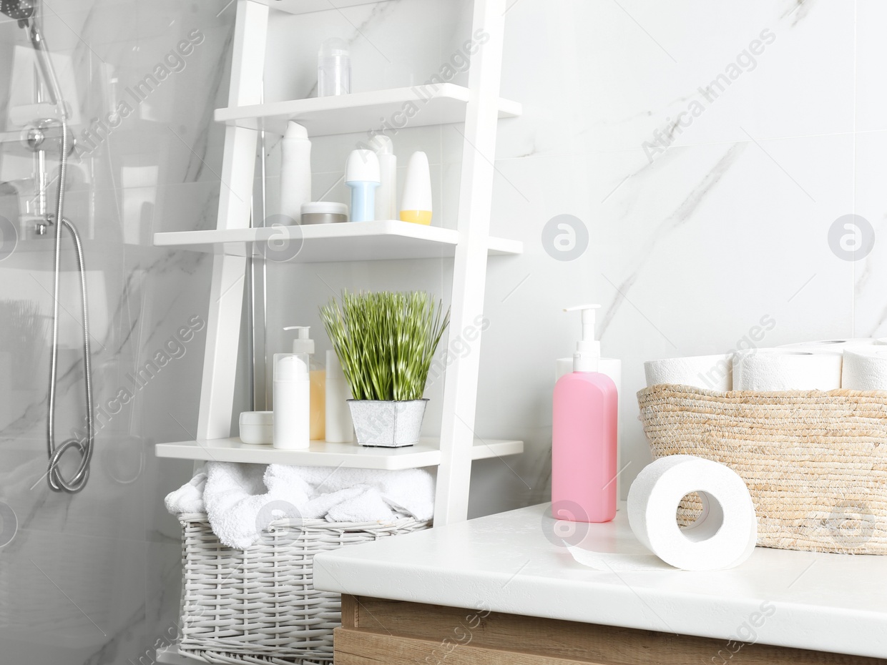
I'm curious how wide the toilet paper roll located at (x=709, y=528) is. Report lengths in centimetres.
Something like 10.5 cm.

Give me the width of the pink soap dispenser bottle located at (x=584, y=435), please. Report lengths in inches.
That'd be about 2.8 in.

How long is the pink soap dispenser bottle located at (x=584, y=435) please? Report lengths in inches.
9.2 in end to end.

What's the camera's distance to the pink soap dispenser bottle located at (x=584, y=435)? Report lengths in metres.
1.579 m, roughly.

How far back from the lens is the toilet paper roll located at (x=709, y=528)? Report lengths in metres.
Its depth is about 1.431 m.

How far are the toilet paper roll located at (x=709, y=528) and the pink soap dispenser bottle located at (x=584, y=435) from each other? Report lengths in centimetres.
Just about 20.2 cm.

